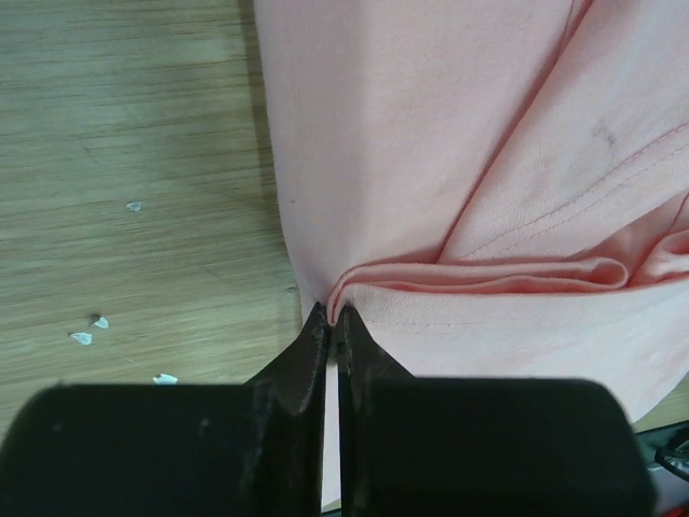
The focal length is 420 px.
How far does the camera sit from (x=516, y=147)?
0.128 m

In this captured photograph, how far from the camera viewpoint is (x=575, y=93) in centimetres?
11.7

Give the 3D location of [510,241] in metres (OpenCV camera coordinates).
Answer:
(0.058, -0.007, 0.148)

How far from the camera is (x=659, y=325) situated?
0.206 metres

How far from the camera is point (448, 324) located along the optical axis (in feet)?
0.530

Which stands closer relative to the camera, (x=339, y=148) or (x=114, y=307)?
(x=339, y=148)

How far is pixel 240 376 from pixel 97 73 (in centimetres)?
13.0

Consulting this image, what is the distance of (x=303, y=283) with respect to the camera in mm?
147

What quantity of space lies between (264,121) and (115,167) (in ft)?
0.133

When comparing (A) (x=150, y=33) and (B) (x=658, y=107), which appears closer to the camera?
(A) (x=150, y=33)

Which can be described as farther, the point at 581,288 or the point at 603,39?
the point at 581,288

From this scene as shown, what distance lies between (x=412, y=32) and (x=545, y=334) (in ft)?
0.455

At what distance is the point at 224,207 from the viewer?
0.411 ft

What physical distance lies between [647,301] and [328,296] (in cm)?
13.4

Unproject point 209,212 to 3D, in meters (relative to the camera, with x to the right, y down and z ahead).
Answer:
(-0.040, -0.014, 0.125)

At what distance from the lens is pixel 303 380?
0.266 feet

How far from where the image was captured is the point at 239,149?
0.114m
